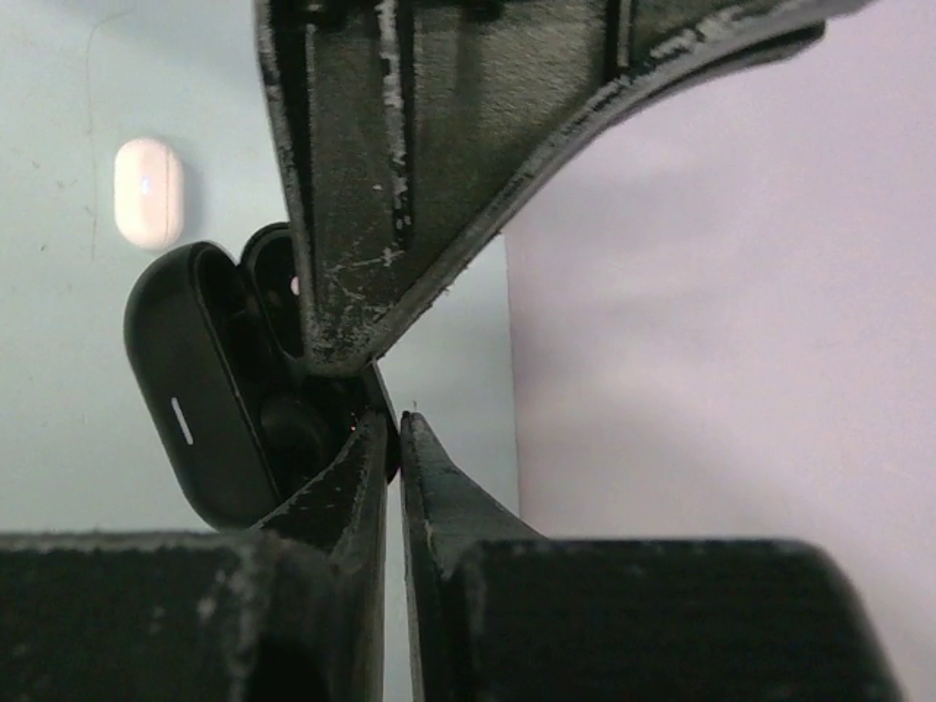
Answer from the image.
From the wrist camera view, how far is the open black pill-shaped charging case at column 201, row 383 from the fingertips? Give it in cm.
4.9 centimeters
